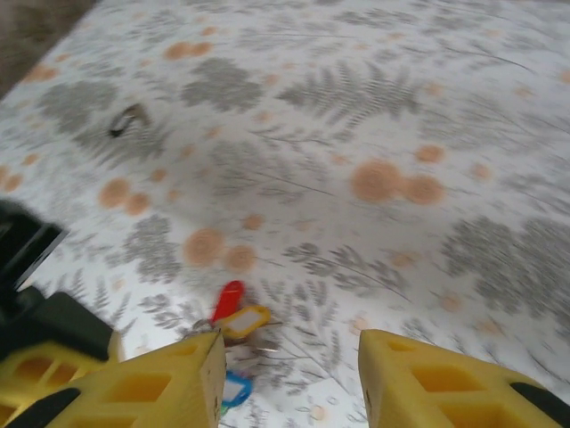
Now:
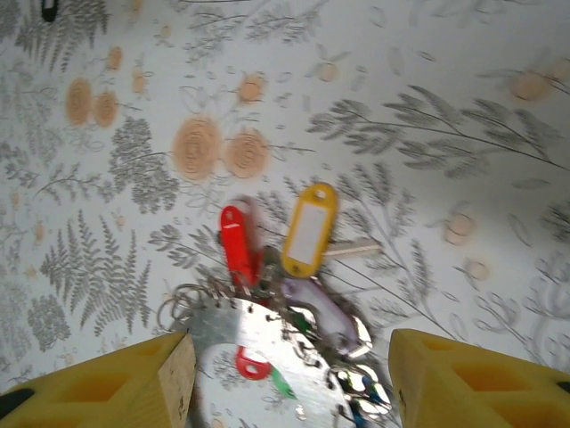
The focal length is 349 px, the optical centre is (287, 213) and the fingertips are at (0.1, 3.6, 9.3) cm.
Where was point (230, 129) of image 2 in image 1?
[232, 241]
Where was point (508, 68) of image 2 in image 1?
[391, 249]
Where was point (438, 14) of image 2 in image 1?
[364, 215]
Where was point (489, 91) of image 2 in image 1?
[382, 257]
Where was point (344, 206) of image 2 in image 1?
[296, 303]
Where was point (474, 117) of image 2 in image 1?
[373, 268]
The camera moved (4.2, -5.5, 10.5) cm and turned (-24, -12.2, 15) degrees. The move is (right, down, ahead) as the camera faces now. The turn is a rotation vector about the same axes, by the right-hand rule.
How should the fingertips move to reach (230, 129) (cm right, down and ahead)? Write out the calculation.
Match in image 1: (232, 241)
Lens distortion: small
Without the rotation = (232, 241) rotated by (24, 12.2, -15) degrees = (296, 96)
Disparity in x = 296 - 230 = 66 px
Pixels from centre = 296 - 287 = 9 px
Depth = (focal length × move right - pixels from centre × move ahead) / disparity = (349 × 4.2 - 9 × 10.5) / 66 = (1465.8 - 94.5) / 66 = 1371.3 / 66 = 20.8 cm
Right of the camera = (x - centre x) × depth / focal length = (230 - 287) × 20.8 / 349 = -3.4 cm
Down from the camera = (y - centre y) × depth / focal length = (129 - 213) × 20.8 / 349 = -5.0 cm
From the fingertips = (right, down, depth) - fingertips = (-3.4, -5.0, 20.8) - (0.1, 3.6, 9.3) = (-3.5, -8.6, 11.5) cm
Between the fingers? no
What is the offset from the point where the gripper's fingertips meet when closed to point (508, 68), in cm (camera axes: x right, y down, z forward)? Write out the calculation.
Match in image 1: (391, 249)
Lens distortion: small, but the parallax is too slight for a reliable depth
Estimated depth ≈ 14.0 cm
Right of the camera ≈ 9.0 cm
Down from the camera ≈ -5.9 cm
From the fingertips = (right, down, depth) - fingertips = (9.0, -5.9, 14.0) - (0.1, 3.6, 9.3) = (8.9, -9.5, 4.7) cm
Between the fingers? no
